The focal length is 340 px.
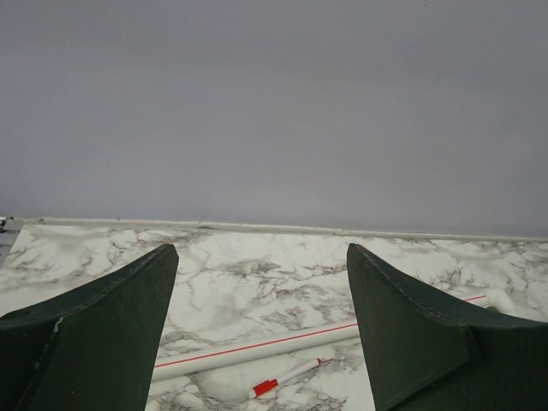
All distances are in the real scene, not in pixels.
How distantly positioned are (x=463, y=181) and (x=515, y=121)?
0.127m

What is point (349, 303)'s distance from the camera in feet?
1.833

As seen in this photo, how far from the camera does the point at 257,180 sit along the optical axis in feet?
1.812

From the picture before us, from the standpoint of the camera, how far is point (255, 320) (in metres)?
0.513

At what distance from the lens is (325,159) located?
0.526 meters

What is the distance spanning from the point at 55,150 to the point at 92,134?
6.8 centimetres

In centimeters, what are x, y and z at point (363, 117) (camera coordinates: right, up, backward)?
(12.2, 12.9, -47.0)

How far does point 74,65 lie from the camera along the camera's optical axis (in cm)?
39.0

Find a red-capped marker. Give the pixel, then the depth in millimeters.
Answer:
[287,377], 463 millimeters

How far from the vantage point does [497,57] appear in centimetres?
41.4

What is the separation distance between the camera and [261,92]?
0.432 meters

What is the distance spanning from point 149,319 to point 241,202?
1.570 ft

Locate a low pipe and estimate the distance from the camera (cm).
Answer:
[258, 349], 47.6 cm

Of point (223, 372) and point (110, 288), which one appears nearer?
point (110, 288)

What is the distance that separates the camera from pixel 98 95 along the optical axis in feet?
1.383

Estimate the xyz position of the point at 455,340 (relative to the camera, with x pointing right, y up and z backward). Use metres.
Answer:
(0.033, -0.024, -0.060)

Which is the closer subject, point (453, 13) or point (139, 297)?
point (139, 297)

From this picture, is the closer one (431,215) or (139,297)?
(139,297)

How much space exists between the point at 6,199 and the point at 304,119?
0.507 meters
